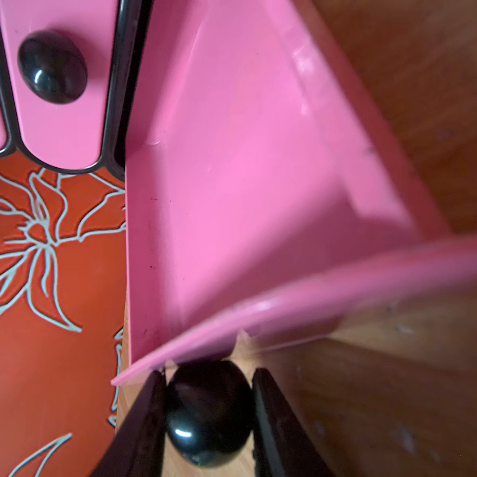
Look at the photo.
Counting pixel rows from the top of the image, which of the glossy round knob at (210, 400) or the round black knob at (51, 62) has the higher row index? the glossy round knob
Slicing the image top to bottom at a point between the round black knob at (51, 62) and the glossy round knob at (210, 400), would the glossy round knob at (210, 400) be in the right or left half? right
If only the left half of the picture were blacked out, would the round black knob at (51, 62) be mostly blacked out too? yes
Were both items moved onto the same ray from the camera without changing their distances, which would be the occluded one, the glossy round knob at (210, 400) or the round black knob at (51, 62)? the round black knob
